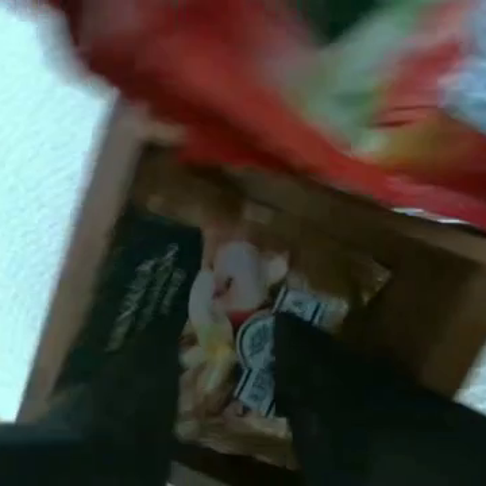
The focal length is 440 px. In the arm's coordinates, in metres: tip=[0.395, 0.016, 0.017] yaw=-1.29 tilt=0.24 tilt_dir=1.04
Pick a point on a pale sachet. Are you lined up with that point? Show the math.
Pale sachet: pixel (239, 331)
Spot straight below the gripper: (222, 324)
Gap right in the image ≈ 0.005 m
Gap up in the image ≈ 0.003 m
Image right, in the arm's axes = (cos(yaw), sin(yaw)) = (cos(-1.29), sin(-1.29)) = (0.277, -0.961)
Image up, in the arm's axes = (-sin(yaw), cos(yaw)) = (0.961, 0.277)
Move = gap right × image right + gap up × image up = 0.005 × (0.277, -0.961) + 0.003 × (0.961, 0.277) = (0.004, -0.004) m
New position = tip + move = (0.395, 0.016) + (0.004, -0.004) = (0.399, 0.012) m
Length of the move = √(0.004² + (-0.004)²) = 0.006 m
Lined up (within 0.02 m)? 0.006 < 0.02, so yes
